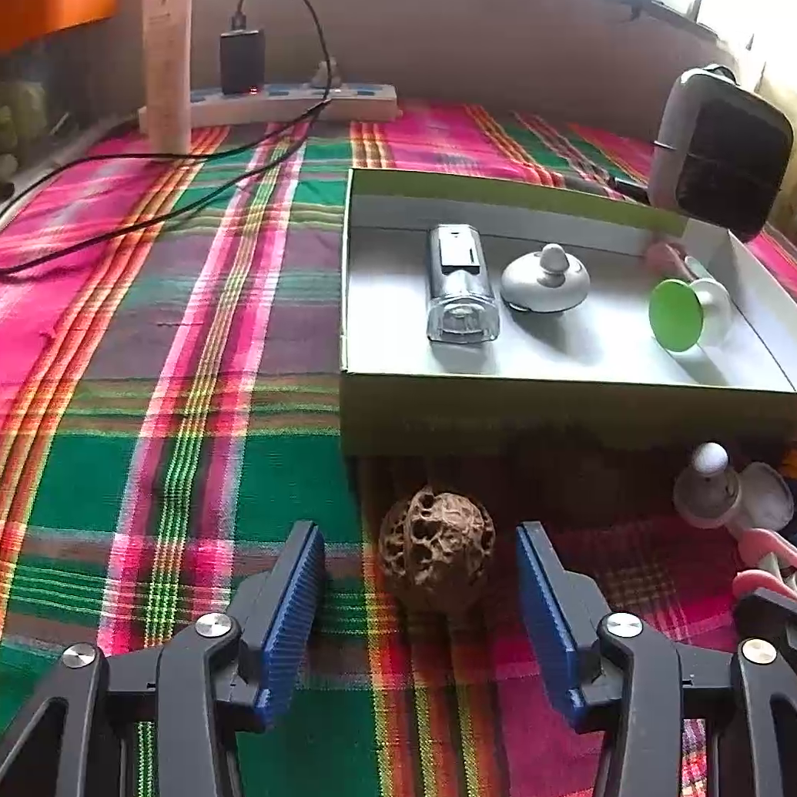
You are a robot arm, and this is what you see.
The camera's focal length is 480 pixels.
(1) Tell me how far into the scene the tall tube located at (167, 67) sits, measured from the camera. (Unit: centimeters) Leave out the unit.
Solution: 24.2
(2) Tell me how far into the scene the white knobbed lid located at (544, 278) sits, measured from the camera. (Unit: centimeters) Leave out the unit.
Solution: 18.9
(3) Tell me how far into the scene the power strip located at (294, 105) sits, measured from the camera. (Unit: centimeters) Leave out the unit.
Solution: 35.7
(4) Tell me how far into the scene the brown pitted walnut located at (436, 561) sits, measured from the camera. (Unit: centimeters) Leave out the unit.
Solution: 10.2
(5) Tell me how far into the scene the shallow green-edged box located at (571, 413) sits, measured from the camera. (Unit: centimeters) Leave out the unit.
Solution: 13.5
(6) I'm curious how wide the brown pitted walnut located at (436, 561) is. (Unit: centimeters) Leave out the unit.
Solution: 2.7
